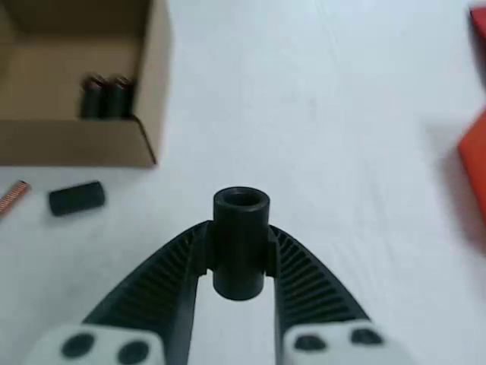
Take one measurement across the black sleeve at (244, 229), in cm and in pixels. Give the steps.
Actual size ~ 4.4 cm
Opposite edges: (243, 300), (245, 187)
Apparent size = sqrt((245 - 243)**2 + (300 - 187)**2) = 113 px
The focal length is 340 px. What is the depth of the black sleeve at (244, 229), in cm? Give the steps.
Depth = focal length * actual size / apparent size = 340 * 4.4 / 113 = 13.2 cm
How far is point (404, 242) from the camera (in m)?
0.230
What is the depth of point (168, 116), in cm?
28.2
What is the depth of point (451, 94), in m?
0.300
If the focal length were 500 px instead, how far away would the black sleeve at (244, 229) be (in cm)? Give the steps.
Depth = focal length * actual size / apparent size = 500 * 4.4 / 113 = 19.5 cm
